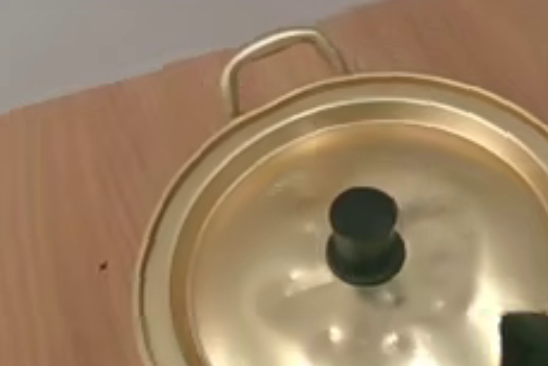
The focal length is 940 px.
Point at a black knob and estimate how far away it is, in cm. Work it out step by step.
Pixel: (367, 249)
Endpoints: (366, 187), (366, 285)
Size in the image = 285 - 187 = 98 px
Physical size ≈ 3.4 cm
Distance from the camera = focal length × physical size / size in the image = 940 × 3.4 / 98 = 32.6 cm
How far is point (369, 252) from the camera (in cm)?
30.9
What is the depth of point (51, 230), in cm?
44.3
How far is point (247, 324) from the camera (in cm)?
31.8
